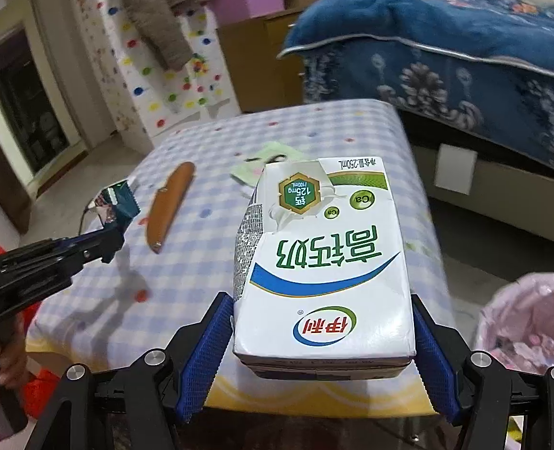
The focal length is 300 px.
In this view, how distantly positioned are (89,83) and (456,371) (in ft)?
11.195

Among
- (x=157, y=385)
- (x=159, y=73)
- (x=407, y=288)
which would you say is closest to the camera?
(x=157, y=385)

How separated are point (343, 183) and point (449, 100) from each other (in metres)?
0.470

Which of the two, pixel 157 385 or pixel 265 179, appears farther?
pixel 265 179

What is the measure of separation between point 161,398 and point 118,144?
2.754 metres

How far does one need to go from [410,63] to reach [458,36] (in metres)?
0.119

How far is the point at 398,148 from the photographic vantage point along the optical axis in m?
0.356

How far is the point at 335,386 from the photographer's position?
15.8 centimetres

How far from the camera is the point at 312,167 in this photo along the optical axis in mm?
147

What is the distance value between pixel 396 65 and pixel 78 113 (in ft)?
10.317

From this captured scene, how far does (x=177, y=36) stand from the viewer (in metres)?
1.185

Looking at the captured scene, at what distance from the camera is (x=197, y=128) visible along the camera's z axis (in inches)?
22.27

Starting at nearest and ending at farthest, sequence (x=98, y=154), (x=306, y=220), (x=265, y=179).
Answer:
(x=306, y=220), (x=265, y=179), (x=98, y=154)

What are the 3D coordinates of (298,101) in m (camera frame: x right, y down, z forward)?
(0.103, -0.686, 1.544)

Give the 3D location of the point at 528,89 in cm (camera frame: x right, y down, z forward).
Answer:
(39.3, -22.3, 30.7)

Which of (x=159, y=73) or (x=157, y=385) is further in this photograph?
(x=159, y=73)

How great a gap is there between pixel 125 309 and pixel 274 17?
57.48 inches

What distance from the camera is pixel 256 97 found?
1627 millimetres

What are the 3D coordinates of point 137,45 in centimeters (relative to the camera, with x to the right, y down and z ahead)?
(-75.9, -91.0, 120.6)

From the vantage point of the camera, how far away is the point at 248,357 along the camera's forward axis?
0.308 ft

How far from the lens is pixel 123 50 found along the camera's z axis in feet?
3.850

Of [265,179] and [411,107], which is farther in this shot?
[411,107]

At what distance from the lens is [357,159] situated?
14.6cm
